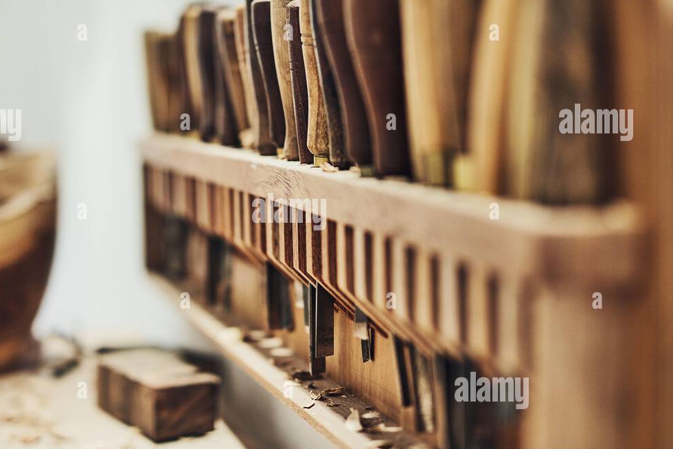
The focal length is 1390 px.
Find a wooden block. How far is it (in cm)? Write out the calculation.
Location: (158, 393)
Opposite edges: (97, 373), (217, 412)
Apparent size = √((217 − 97)² + (412 − 373)²) = 126 px
Physical size ≈ 11.5 cm
Distance = focal length × physical size / apparent size = 1390 × 11.5 / 126 = 126.9 cm
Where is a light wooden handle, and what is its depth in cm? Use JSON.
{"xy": [494, 70], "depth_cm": 71.3}
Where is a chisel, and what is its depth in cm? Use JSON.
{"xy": [428, 64], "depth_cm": 77.2}
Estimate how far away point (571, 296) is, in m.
0.667
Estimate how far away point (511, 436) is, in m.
0.775
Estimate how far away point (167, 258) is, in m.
1.528
